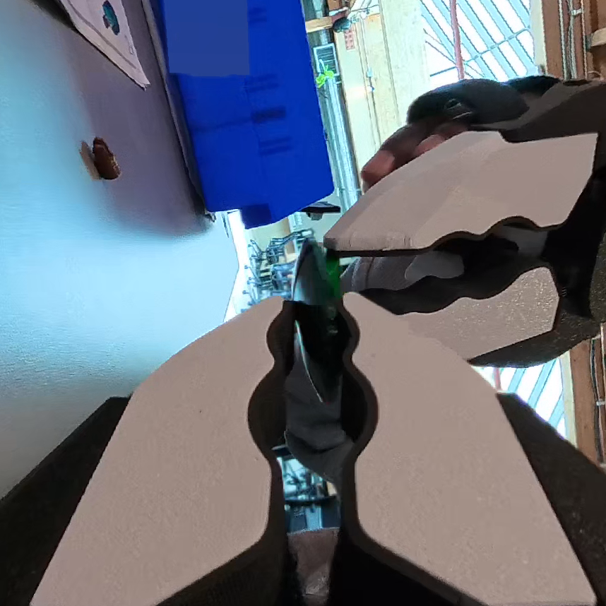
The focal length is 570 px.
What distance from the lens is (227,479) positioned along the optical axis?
78 millimetres

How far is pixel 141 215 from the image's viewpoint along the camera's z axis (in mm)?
272

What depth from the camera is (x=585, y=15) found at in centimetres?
411.8

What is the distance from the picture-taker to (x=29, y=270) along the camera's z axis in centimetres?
14.0

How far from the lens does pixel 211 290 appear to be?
446 mm

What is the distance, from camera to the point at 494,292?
17.6 centimetres

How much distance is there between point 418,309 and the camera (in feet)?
0.525

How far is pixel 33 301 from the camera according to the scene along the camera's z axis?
139mm

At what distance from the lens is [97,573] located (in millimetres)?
66
